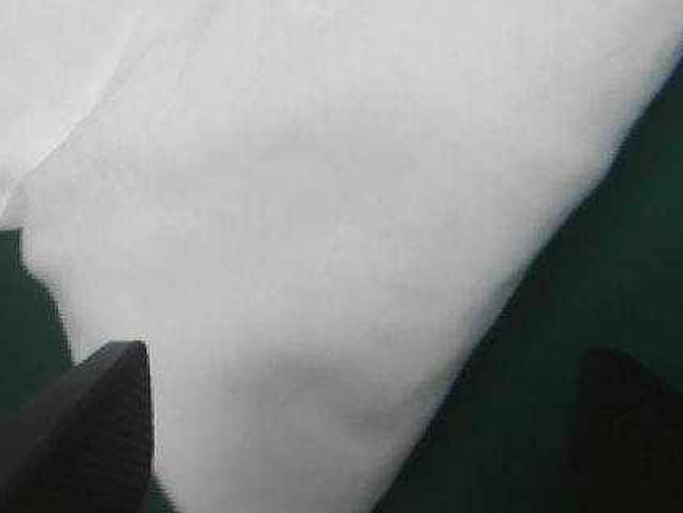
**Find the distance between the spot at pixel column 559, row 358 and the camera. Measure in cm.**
Roughly 14.6 cm from the viewpoint.

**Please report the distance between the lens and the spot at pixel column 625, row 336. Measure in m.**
Maybe 0.139 m.

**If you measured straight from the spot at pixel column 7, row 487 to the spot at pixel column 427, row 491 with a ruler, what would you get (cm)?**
It comes to 9.6 cm.

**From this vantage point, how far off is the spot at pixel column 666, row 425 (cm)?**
The camera is 9.6 cm from the spot at pixel column 666, row 425.

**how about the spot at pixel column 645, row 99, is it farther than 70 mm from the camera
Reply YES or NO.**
YES

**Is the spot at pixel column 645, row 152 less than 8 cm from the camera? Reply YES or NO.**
NO

